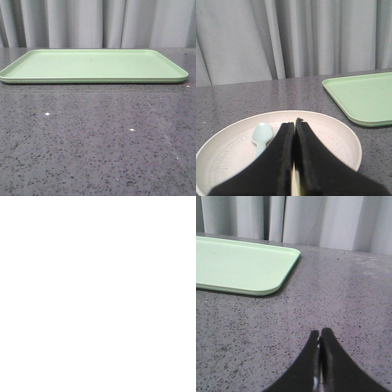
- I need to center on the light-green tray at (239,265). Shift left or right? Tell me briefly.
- Left.
